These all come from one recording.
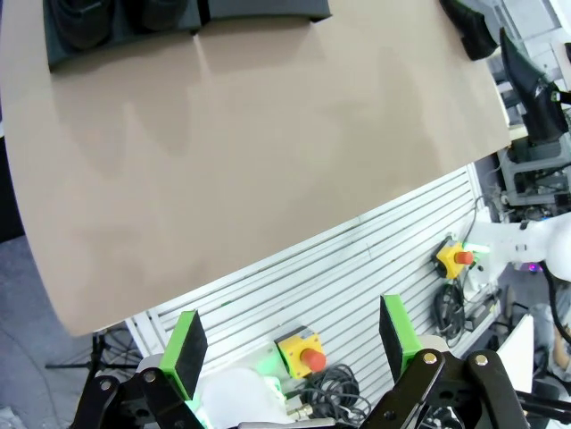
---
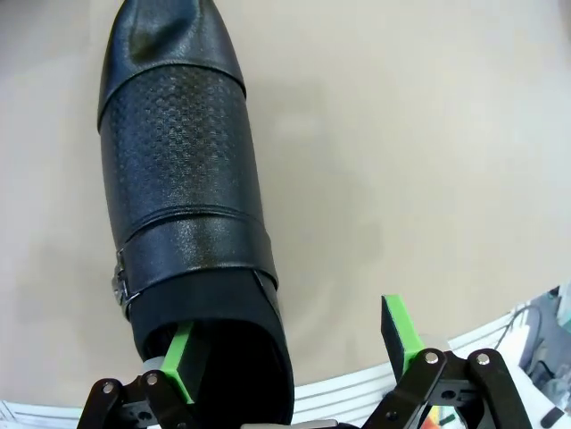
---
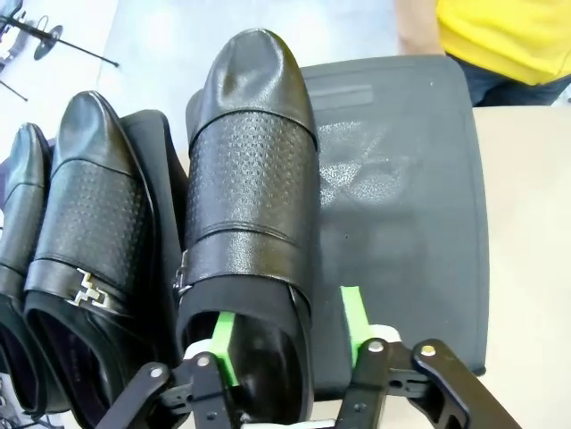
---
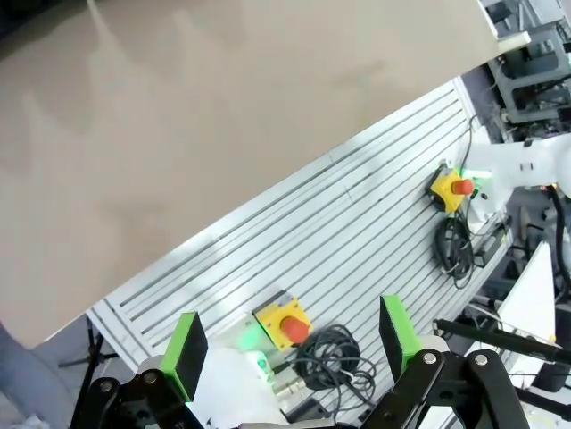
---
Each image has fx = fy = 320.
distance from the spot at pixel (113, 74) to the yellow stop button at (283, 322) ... 453 mm
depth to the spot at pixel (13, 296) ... 295 mm
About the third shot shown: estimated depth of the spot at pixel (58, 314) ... 155 mm
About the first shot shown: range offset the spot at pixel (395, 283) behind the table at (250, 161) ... 300 mm
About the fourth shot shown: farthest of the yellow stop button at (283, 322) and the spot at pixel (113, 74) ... The yellow stop button at (283, 322)
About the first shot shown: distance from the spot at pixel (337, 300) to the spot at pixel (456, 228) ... 463 mm
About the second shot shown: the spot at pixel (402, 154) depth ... 214 mm
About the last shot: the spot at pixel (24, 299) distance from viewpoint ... 301 mm
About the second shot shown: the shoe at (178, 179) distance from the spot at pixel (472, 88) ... 225 mm
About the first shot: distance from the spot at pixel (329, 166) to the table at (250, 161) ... 138 mm
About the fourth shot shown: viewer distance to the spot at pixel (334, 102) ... 462 mm
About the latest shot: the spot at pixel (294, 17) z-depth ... 426 mm
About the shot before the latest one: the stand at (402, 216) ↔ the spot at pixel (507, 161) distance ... 186 mm
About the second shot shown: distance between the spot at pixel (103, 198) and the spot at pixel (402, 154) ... 202 mm
